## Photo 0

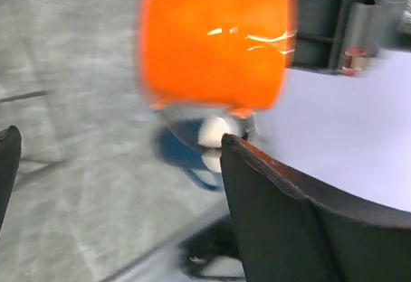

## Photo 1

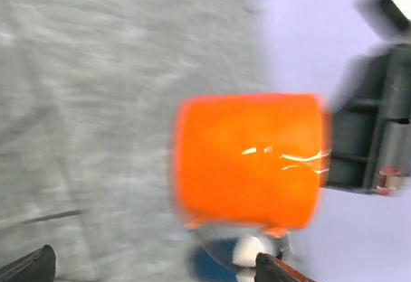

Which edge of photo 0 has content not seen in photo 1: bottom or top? Bottom.
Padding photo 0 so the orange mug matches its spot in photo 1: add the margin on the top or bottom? Top.
